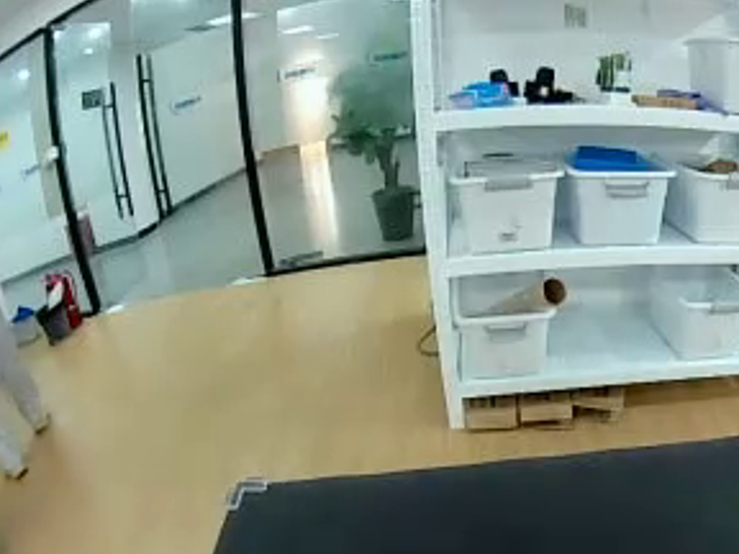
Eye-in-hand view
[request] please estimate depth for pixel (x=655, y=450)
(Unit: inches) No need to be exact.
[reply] approx. 16 in
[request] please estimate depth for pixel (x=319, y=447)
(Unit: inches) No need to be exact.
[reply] approx. 67 in
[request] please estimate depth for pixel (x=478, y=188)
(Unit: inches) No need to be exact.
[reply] approx. 55 in
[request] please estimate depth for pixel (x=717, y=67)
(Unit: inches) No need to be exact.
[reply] approx. 48 in
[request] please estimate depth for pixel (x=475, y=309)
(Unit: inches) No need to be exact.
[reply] approx. 65 in
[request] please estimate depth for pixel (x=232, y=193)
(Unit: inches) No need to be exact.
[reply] approx. 136 in
